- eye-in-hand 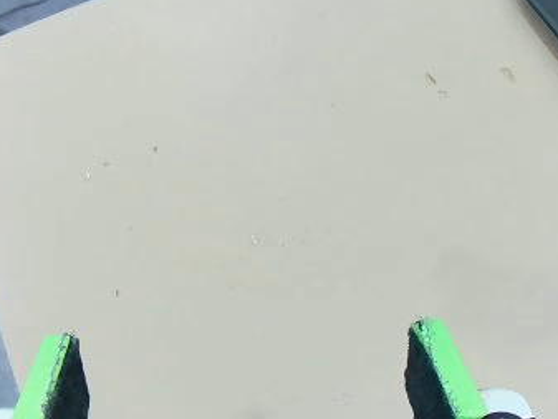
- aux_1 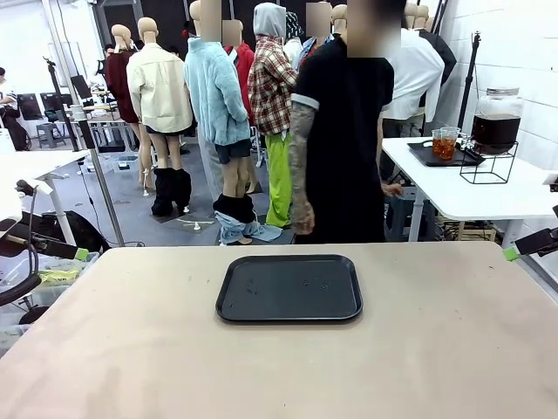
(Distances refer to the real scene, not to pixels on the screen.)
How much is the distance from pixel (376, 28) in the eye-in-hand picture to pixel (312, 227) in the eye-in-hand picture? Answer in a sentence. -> A straight line from pixel (376, 28) in the eye-in-hand picture to pixel (312, 227) in the eye-in-hand picture would be 6.1 inches long.
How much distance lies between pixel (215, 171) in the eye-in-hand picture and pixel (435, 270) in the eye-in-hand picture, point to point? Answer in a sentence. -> The distance of pixel (215, 171) in the eye-in-hand picture from pixel (435, 270) in the eye-in-hand picture is about 5.7 inches.
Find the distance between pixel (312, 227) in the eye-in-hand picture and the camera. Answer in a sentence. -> The depth at pixel (312, 227) in the eye-in-hand picture is 13.8 inches.
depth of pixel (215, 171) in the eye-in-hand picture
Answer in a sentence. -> The distance from the camera to pixel (215, 171) in the eye-in-hand picture is 14.3 inches.
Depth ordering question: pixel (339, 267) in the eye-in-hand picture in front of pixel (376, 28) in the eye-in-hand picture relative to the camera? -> Yes.
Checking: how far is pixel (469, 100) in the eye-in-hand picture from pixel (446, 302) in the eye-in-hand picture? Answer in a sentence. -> Taking depth into account, pixel (469, 100) in the eye-in-hand picture and pixel (446, 302) in the eye-in-hand picture are 5.5 inches apart.
